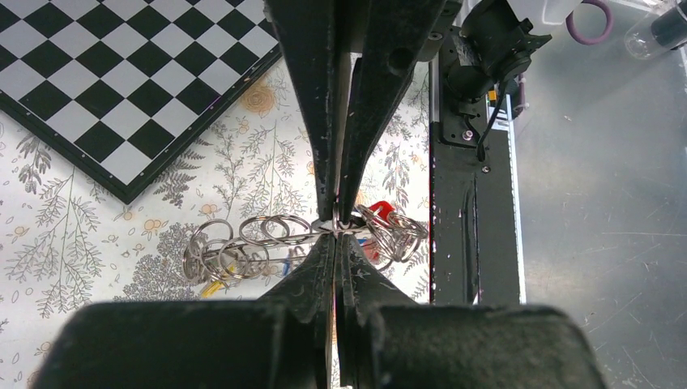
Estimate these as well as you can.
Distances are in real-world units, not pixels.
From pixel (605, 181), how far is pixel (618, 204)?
Approx. 3.9 cm

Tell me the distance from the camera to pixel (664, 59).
Approx. 63.7 cm

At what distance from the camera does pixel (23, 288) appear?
Approx. 33.3 cm

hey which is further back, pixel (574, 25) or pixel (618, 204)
Pixel (574, 25)

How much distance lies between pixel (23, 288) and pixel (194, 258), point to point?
Approx. 15.6 cm

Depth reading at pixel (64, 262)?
Approx. 34.5 cm

